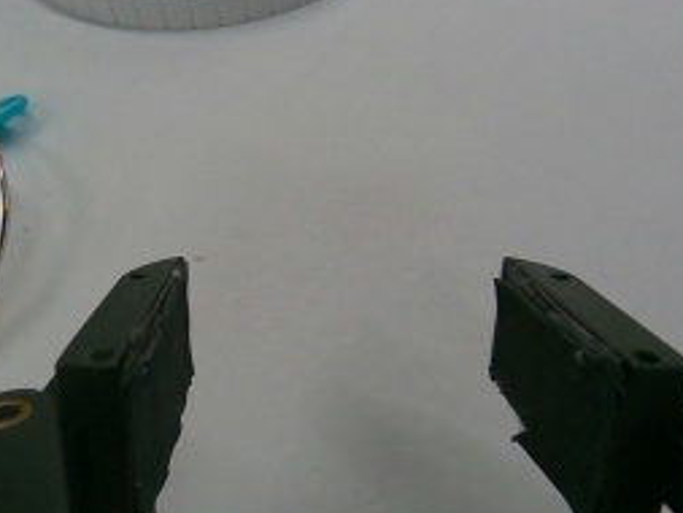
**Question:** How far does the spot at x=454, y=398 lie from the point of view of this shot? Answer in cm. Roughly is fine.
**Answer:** 14 centimeters

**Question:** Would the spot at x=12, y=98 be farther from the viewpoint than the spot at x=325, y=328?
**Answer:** Yes

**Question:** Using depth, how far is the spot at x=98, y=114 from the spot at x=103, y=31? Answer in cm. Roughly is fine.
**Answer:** 5 centimeters

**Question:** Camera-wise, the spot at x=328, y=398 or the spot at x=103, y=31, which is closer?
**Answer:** The spot at x=328, y=398

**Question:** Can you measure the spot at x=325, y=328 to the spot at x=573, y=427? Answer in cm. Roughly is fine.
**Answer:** 8 centimeters

